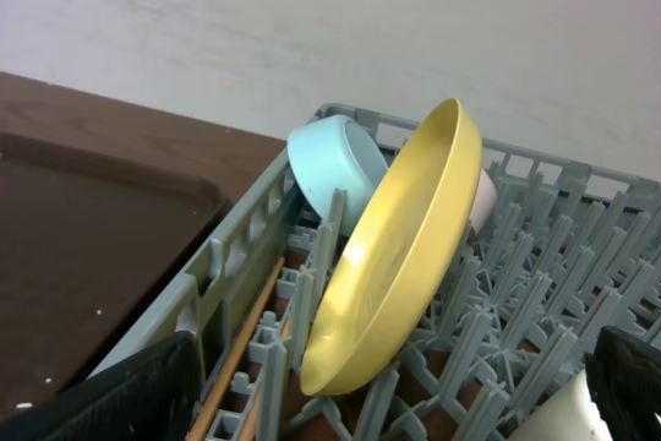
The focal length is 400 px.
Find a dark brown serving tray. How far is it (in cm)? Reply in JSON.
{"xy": [107, 219], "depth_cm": 36.5}
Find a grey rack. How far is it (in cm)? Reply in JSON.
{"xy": [583, 261], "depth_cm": 35.3}
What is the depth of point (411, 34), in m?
0.520
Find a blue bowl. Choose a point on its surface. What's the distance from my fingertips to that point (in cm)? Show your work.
Where the fingertips would meet: pixel (387, 364), depth ≈ 9.5 cm
Blue bowl: pixel (336, 158), depth ≈ 32.2 cm
Forward = object depth − fingertip depth = 32.2 − 9.5 = 22.7 cm
Right of the fingertips ≈ -4.2 cm
Down from the fingertips ≈ -8.3 cm
Total distance = √(forward² + right² + down²) = √(22.7² + (-4.2)² + (-8.3)²) = 24.5 cm
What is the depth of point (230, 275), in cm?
25.4
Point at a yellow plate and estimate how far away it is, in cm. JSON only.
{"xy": [404, 268], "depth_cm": 15.1}
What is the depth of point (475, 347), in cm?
24.5
